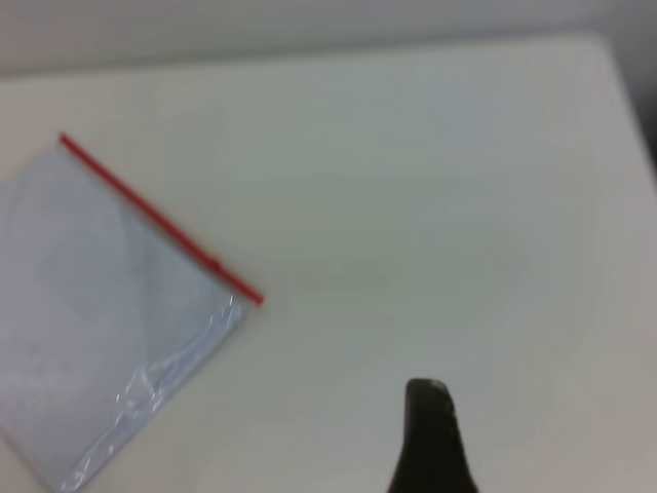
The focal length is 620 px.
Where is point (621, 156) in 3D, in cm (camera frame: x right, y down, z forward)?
(28.5, -9.1, 60.2)

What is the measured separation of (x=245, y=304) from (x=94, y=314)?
13.9cm

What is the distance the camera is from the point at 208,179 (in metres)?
0.636

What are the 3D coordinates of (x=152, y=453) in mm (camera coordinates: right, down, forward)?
(-139, 164, 512)

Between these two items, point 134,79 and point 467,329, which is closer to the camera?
point 467,329

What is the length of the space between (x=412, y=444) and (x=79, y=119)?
681 mm

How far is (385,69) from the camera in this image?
2.243 ft

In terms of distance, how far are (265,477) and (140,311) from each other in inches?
7.46

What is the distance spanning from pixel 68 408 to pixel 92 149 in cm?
27.9

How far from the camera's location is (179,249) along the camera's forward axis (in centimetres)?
59.9

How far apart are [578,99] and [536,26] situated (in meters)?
0.111

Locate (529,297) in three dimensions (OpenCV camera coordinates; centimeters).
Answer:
(17.8, 3.9, 54.2)

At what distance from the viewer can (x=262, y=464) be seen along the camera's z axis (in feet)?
1.637

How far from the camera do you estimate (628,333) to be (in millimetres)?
519

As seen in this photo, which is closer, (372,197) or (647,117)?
(372,197)

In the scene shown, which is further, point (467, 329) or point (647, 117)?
point (647, 117)

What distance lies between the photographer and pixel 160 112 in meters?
0.687

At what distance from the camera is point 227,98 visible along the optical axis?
0.688 metres

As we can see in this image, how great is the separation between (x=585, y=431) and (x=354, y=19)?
0.472 meters

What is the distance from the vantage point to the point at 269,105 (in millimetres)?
677

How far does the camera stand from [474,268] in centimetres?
56.0
